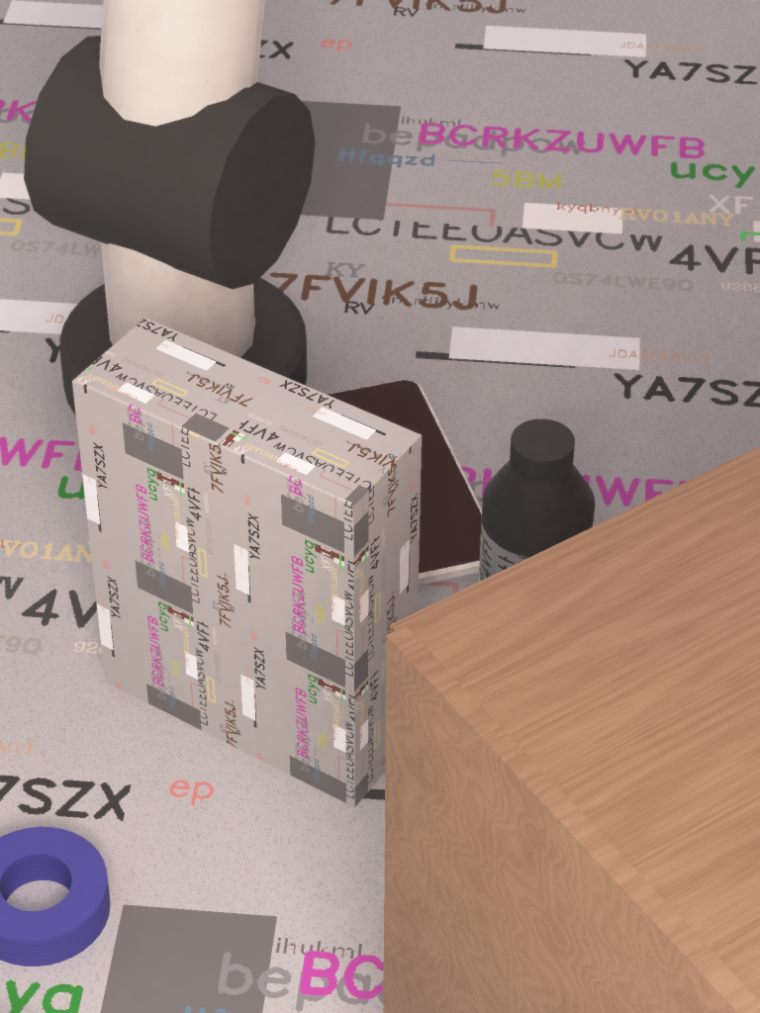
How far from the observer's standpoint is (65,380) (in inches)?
51.68

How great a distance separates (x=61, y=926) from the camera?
1046mm

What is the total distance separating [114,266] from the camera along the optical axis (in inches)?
49.59

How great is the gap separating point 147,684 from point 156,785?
54 millimetres

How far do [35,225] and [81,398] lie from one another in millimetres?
430

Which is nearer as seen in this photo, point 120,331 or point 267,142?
point 267,142

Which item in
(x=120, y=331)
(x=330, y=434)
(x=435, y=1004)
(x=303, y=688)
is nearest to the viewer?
(x=435, y=1004)

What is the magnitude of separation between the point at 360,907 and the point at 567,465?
22.6cm

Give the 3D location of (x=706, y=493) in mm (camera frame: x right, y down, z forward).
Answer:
(111, -5, 811)

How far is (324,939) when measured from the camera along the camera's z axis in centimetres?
106.5

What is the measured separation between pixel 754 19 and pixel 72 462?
617 millimetres

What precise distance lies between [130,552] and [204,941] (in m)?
0.18

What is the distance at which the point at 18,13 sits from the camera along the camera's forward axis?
1628 millimetres

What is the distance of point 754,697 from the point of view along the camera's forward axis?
743mm

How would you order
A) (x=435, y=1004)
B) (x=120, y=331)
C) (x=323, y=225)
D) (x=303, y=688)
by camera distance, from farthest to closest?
(x=323, y=225)
(x=120, y=331)
(x=303, y=688)
(x=435, y=1004)

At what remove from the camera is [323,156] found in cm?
150.6

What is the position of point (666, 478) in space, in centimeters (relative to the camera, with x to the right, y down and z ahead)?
(15.4, -1.5, 128.8)

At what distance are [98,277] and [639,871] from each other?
798mm

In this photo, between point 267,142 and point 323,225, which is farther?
point 323,225

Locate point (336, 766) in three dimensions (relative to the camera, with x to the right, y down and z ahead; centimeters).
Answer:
(-2.0, 12.0, 110.7)

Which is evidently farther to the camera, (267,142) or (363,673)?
(267,142)

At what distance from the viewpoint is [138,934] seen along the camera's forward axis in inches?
42.00

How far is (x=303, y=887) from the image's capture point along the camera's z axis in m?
1.09
